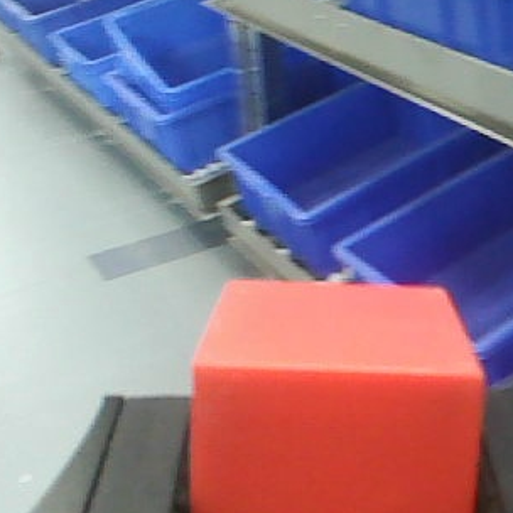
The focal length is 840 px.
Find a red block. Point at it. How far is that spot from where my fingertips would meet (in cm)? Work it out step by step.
Where the fingertips would meet: at (331, 430), depth ≈ 12.0 cm
Red block: at (338, 415), depth ≈ 9.6 cm
Ahead = object depth − fingertip depth = 9.6 − 12.0 = -2.4 cm
Right of the fingertips ≈ 0.1 cm
Down from the fingertips ≈ -0.8 cm
Distance = √(ahead² + right² + down²) = √((-2.4)² + 0.1² + (-0.8)²) = 2.5 cm
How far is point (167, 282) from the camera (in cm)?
208.6
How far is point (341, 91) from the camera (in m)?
1.78
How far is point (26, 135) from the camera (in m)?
2.87
